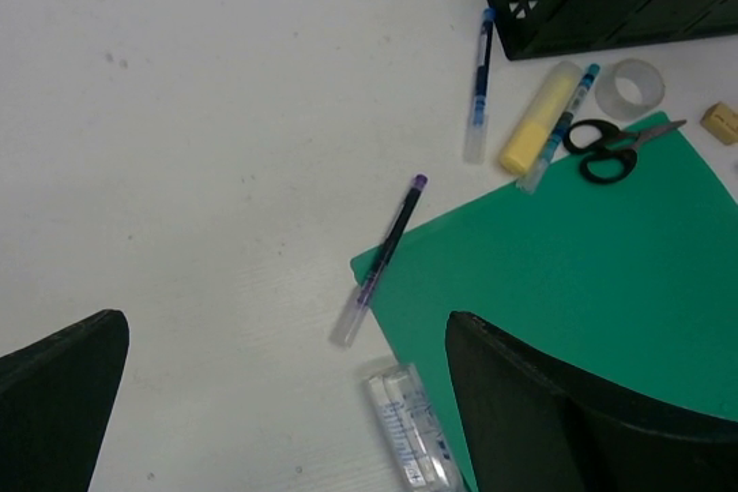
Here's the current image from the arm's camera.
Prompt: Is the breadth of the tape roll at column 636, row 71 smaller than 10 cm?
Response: yep

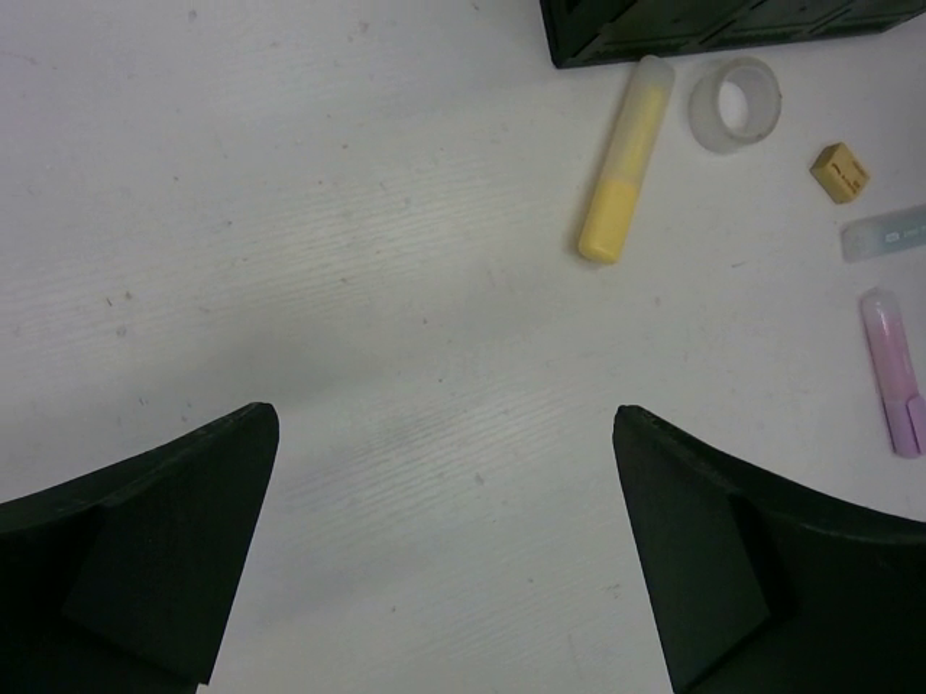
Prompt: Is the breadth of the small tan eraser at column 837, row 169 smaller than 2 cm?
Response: nope

